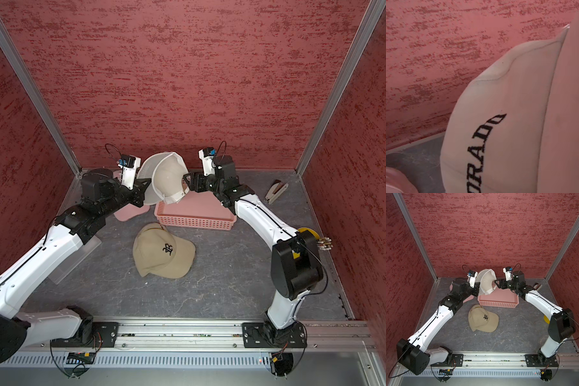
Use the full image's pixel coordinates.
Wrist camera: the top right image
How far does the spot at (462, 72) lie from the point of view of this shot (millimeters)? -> about 516 mm
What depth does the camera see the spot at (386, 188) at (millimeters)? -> about 385 mm
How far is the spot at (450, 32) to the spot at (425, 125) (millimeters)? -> about 242 mm
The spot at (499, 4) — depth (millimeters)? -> about 442 mm
